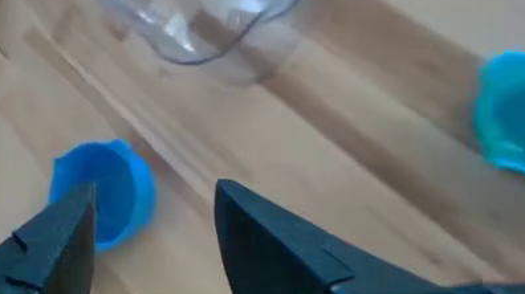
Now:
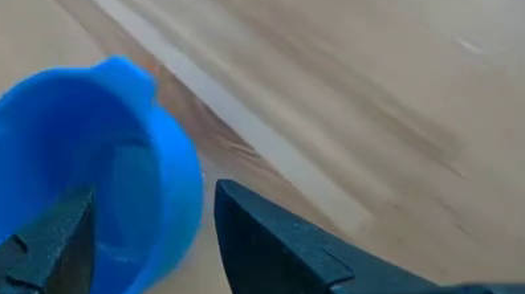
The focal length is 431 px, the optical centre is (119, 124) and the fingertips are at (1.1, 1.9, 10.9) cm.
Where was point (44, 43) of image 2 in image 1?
[79, 120]
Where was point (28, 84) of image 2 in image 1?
[83, 150]
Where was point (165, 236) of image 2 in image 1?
[137, 210]
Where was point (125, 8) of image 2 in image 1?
[120, 104]
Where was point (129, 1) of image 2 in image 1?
[122, 101]
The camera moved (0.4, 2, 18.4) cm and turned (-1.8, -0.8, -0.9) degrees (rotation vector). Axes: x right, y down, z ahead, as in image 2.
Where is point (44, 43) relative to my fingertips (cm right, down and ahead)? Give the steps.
Same point in image 1: (79, 120)
Lens distortion: small
Corrected for the turn = (79, 120) rotated by (1.8, 0.8, 0.9) degrees = (85, 106)
Disparity in y = 106 − 43 = 63 px
Pixels from centre = 106 − 124 = -18 px
Depth = (focal length × move down − pixels from centre × move ahead) ÷ disparity = (431 × 2 − (-18) × 18.4) ÷ 63 = (862 − (-331.2)) ÷ 63 = 1193.2 ÷ 63 = 18.9 cm
Right of the camera = (x − centre x) × depth ÷ focal length = (44 − 119) × 18.9 ÷ 431 = -3.3 cm
Down from the camera = (y − centre y) × depth ÷ focal length = (43 − 124) × 18.9 ÷ 431 = -3.6 cm
From the fingertips = (right, down, depth) − fingertips = (-3.3, -3.6, 18.9) − (1.1, 1.9, 10.9) = (-4.4, -5.5, 8.0) cm
Between the fingers? no
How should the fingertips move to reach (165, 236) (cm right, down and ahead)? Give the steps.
Same point in image 1: (137, 210)
Lens distortion: small
Corrected for the turn = (137, 210) rotated by (1.8, 0.8, 0.9) degrees = (142, 196)
Disparity in y = 196 − 236 = -40 px
Pixels from centre = 196 − 124 = 72 px
Depth = (focal length × move down − pixels from centre × move ahead) ÷ disparity = (431 × 2 − 72 × 18.4) ÷ (-40) = (862 − 1324.8) ÷ (-40) = -462.8 ÷ (-40) = 11.6 cm
Right of the camera = (x − centre x) × depth ÷ focal length = (165 − 119) × 11.6 ÷ 431 = 1.2 cm
Down from the camera = (y − centre y) × depth ÷ focal length = (236 − 124) × 11.6 ÷ 431 = 3.0 cm
From the fingertips = (right, down, depth) − fingertips = (1.2, 3.0, 11.6) − (1.1, 1.9, 10.9) = (0.1, 1.1, 0.7) cm
Between the fingers? maybe
